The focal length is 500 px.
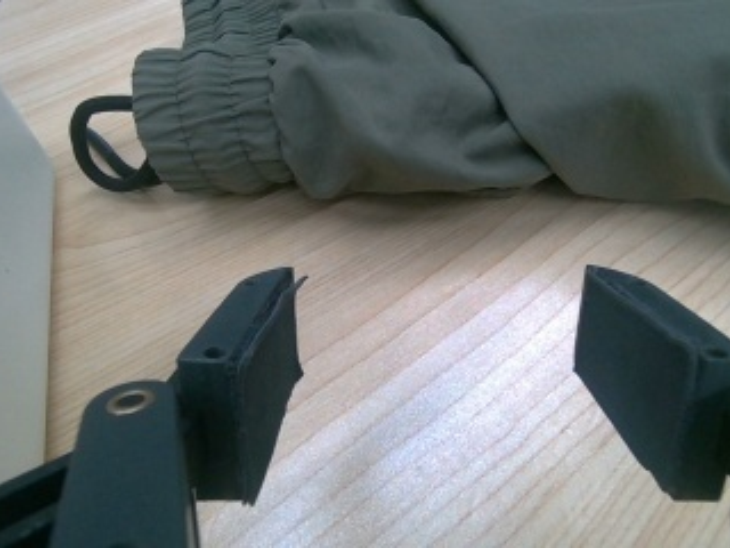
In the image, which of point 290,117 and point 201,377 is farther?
point 290,117

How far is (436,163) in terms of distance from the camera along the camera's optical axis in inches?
6.32

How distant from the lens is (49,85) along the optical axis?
26.6 centimetres

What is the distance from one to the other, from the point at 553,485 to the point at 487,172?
98mm

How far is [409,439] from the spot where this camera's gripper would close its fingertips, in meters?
0.052

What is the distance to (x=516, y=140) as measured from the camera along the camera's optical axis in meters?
0.162

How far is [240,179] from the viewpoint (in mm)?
177

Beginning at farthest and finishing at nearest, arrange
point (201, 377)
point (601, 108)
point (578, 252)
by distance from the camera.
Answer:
point (578, 252)
point (601, 108)
point (201, 377)

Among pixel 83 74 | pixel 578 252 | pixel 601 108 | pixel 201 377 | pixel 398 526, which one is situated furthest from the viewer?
pixel 83 74

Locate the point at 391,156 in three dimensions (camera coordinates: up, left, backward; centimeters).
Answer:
(3.7, -0.9, -15.8)

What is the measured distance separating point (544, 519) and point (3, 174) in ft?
0.650

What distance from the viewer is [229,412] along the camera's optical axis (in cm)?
7.0

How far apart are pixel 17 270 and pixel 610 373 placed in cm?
17.1

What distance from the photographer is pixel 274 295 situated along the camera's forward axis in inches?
3.56

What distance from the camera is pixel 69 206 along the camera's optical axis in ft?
0.697

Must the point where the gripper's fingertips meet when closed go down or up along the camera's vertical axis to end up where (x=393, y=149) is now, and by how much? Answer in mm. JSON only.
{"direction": "up", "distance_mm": 47}

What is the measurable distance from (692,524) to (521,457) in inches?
1.79

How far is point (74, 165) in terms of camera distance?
0.227 meters

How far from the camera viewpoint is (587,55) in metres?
0.154

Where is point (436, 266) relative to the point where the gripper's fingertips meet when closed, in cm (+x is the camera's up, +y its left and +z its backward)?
(1.0, -1.2, -6.6)

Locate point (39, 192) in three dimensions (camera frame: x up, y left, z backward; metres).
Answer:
(0.031, 0.126, -0.196)

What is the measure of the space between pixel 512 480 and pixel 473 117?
4.40 inches

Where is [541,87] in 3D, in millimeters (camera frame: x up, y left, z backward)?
(60, -57, -157)

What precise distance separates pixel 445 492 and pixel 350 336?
5.6 cm

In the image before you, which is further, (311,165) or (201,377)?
(311,165)

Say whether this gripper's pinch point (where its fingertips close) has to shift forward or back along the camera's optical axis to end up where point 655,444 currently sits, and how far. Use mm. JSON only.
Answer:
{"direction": "back", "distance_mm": 40}
